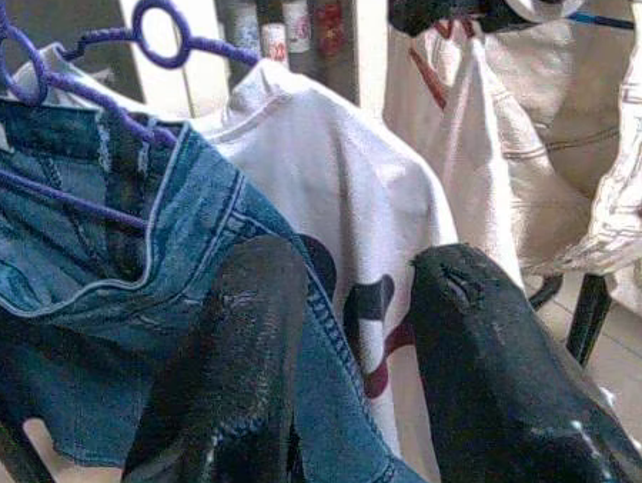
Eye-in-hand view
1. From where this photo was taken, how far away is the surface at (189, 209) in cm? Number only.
25.8
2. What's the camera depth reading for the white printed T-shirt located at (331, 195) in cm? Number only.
33.6
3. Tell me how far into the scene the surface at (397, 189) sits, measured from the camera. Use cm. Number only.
31.9
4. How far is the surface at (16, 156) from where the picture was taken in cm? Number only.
34.4
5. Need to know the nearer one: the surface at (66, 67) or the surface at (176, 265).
surface at (176, 265)
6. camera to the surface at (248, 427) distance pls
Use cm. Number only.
6.0
